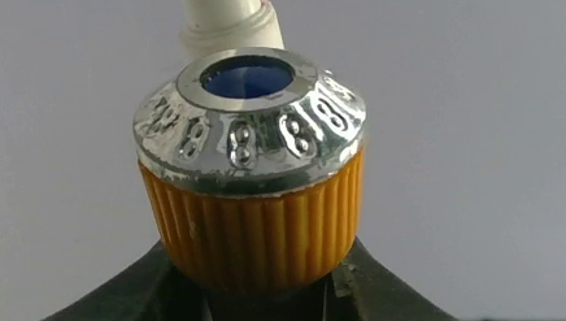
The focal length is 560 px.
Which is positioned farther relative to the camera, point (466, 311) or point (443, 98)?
point (466, 311)

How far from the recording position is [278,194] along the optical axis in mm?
83

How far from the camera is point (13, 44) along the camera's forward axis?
570 mm

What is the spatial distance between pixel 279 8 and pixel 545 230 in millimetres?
418

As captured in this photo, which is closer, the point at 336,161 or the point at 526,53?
the point at 336,161

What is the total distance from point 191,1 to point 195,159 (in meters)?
0.10

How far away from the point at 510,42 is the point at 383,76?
0.485 feet

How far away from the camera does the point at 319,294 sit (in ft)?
0.34

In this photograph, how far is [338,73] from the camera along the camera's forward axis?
2.004ft

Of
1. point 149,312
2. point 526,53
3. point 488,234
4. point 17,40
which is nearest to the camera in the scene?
point 149,312

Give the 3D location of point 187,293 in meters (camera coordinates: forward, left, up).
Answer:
(0.091, 0.015, -0.021)

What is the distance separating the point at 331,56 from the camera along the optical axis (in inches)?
23.82

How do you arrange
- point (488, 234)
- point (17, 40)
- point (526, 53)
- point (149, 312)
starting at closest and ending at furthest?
point (149, 312) < point (17, 40) < point (526, 53) < point (488, 234)

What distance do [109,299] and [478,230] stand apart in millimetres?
647

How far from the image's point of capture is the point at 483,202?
66.6cm

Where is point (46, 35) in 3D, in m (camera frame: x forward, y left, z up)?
(0.571, 0.241, 0.127)

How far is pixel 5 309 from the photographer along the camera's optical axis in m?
0.64

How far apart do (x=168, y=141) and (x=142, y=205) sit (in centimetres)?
55.6

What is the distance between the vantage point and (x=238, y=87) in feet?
0.32

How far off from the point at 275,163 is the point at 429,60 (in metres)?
0.57

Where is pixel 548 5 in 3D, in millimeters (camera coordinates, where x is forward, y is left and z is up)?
(611, -293, 170)

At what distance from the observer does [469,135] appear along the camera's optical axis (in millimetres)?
643

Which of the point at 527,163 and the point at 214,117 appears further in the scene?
the point at 527,163
